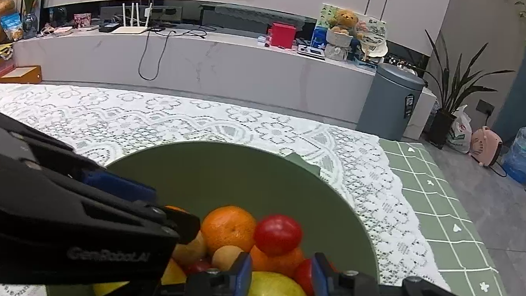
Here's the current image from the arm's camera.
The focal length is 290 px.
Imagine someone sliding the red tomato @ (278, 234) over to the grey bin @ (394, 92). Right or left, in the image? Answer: Right
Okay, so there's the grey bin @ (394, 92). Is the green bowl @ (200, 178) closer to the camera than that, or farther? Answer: Closer
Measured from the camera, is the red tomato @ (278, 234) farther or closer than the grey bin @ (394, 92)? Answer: Closer
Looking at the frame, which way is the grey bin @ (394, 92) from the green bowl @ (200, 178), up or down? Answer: Up
